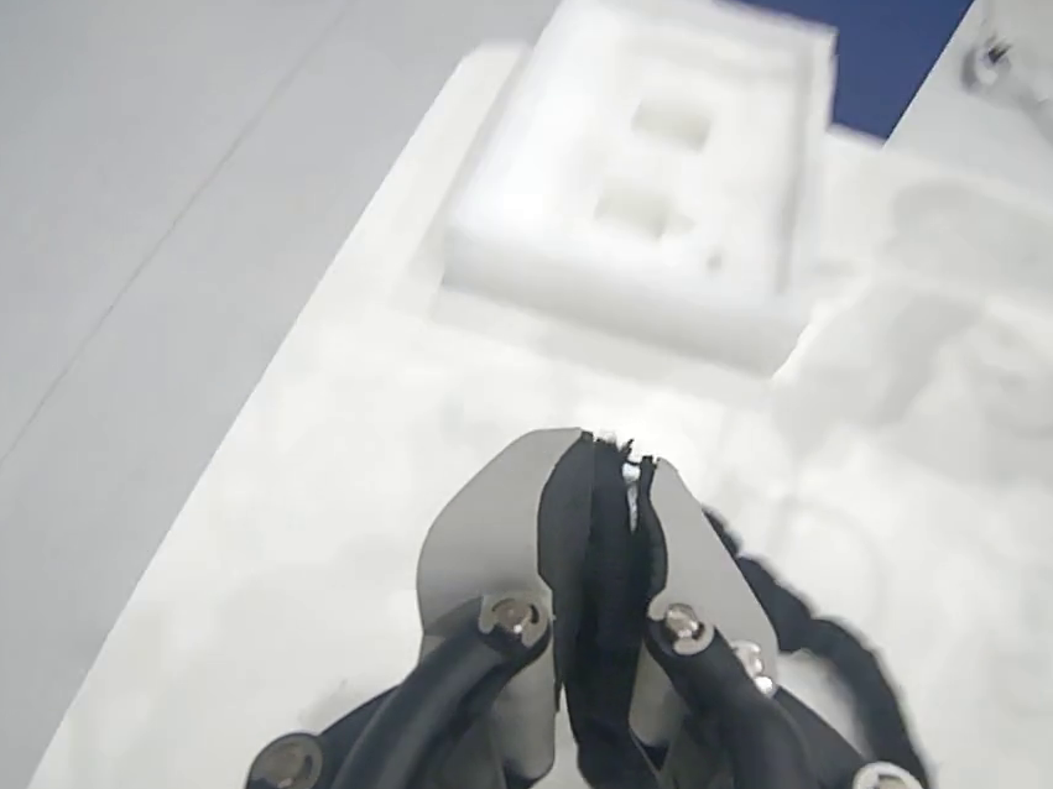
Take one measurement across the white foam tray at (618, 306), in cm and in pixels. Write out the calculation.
True size ≈ 19.3 cm
Edges: (502, 121), (811, 209)
Size in the image = √((811 - 502)² + (209 - 121)²) = 321 px
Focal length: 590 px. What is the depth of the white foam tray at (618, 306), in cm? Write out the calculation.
Distance from the camera = focal length × true size / size in the image = 590 × 19.3 / 321 = 35.5 cm
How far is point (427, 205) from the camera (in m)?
0.371
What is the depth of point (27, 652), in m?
0.850
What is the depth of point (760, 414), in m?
0.332
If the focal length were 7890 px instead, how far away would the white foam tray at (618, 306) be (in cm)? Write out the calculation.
Distance from the camera = focal length × true size / size in the image = 7890 × 19.3 / 321 = 474.4 cm
